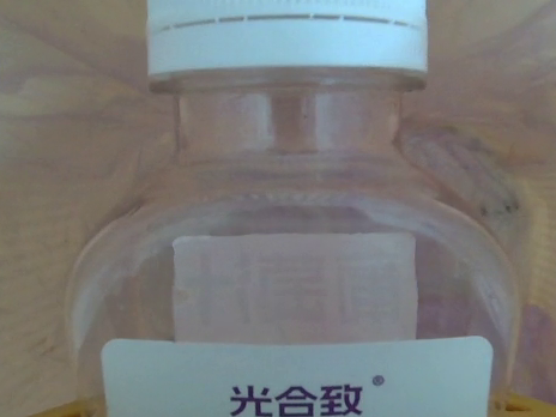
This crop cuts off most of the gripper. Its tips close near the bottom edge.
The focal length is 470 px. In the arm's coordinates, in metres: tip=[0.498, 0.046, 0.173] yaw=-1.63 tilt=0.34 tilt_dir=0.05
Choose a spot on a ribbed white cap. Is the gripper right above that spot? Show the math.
Ribbed white cap: at (225, 11)
Going straight down, the gripper lands at: (290, 407)
Error right in the picture ≈ -0.008 m
Error up in the picture ≈ 0.068 m
Picture right, in the arm's axes = (cos(yaw), sin(yaw)) = (cos(-1.63), sin(-1.63)) = (-0.059, -0.998)
Picture up, in the arm's axes = (-sin(yaw), cos(yaw)) = (0.998, -0.059)
Move = error right × picture right + error up × picture up = -0.008 × (-0.059, -0.998) + 0.068 × (0.998, -0.059) = (0.068, 0.004) m
New position = tip + move = (0.498, 0.046) + (0.068, 0.004) = (0.566, 0.050) m
Length of the move = √(0.068² + 0.004²) = 0.068 m
Lined up (within 0.02 m)? 0.068 ≥ 0.02, so no
